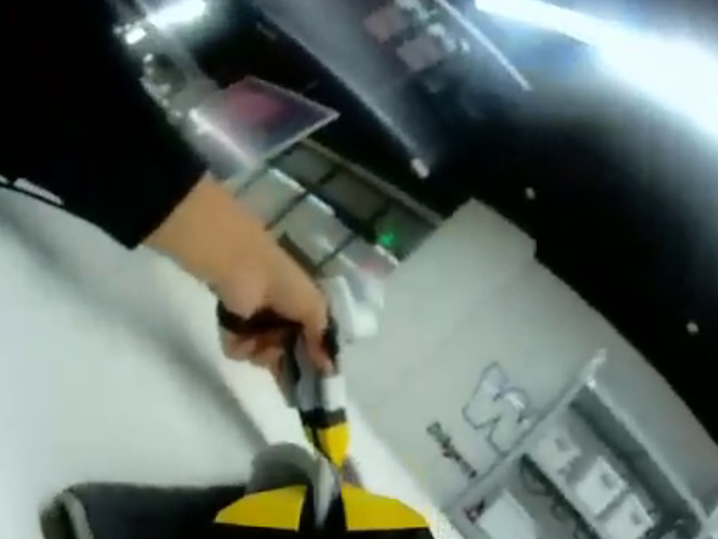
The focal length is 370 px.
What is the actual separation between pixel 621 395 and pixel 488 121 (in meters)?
2.70

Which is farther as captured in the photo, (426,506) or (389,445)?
(389,445)

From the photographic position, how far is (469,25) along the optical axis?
0.64m

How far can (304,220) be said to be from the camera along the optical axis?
4483 millimetres

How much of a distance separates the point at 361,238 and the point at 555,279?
2.13 metres

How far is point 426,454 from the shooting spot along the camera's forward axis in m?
2.43

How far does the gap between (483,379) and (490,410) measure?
0.811 feet

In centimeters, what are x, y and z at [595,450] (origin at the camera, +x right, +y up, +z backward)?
(177.7, -121.2, -204.8)

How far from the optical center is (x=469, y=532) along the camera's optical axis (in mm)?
1662

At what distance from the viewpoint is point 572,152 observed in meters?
2.15

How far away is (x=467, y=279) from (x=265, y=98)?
2504 millimetres

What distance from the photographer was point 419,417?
2.58 m

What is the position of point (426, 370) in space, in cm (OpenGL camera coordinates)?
(52.8, -76.2, -273.9)

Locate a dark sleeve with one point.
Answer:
(27, 79)

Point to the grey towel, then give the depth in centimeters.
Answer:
(147, 534), 11.3 centimeters

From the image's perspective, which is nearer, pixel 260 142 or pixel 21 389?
pixel 21 389

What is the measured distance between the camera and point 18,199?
0.23 m

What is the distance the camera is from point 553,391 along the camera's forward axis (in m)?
2.43
